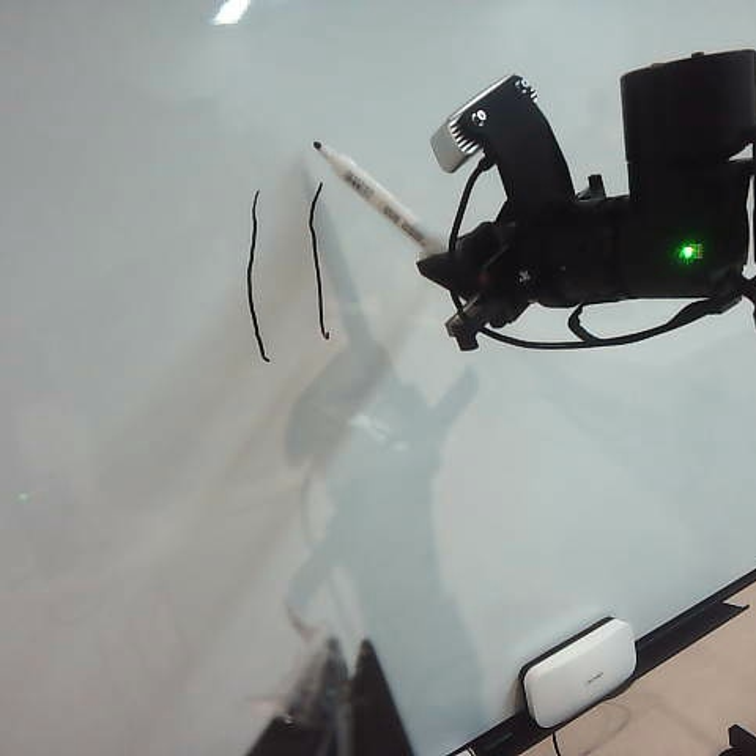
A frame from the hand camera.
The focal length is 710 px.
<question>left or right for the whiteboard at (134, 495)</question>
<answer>Left</answer>
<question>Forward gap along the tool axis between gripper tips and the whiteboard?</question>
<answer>32.7 cm</answer>
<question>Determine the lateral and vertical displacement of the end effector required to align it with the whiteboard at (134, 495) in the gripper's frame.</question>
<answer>Left 18.7 cm, down 22.9 cm</answer>
